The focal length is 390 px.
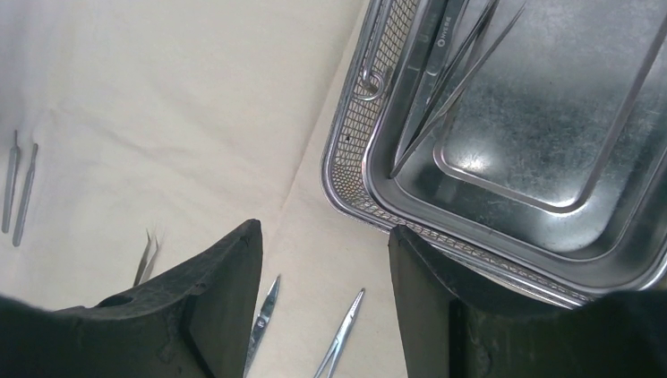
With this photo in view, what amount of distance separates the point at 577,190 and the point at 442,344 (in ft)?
0.66

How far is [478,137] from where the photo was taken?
0.825 ft

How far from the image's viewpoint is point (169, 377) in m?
0.07

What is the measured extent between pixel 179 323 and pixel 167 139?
1.033ft

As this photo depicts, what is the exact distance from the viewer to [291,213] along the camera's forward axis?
307 mm

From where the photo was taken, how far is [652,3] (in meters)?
0.21

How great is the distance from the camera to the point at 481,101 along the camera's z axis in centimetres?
25.0

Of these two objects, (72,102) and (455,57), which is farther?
(72,102)

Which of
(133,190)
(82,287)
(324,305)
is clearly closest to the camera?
(324,305)

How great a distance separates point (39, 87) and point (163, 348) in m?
0.47

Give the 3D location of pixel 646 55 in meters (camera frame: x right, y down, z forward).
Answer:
(0.177, -0.076, 0.216)

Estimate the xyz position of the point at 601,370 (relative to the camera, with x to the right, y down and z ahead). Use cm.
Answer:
(2.7, 1.8, 3.8)

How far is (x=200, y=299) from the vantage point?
79 mm

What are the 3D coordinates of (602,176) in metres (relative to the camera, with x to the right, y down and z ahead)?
(0.159, -0.008, 0.227)

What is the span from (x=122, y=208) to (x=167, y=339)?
35.9 cm

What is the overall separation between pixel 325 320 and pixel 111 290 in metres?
0.23

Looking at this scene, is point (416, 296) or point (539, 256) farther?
point (539, 256)

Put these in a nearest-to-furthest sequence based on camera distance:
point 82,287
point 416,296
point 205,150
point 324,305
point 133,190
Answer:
point 416,296 < point 324,305 < point 205,150 < point 133,190 < point 82,287

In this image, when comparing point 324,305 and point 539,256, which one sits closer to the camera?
point 539,256

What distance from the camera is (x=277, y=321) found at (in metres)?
0.32

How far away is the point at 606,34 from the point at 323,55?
181 mm

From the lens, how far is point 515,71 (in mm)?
242

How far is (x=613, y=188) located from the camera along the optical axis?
0.23m
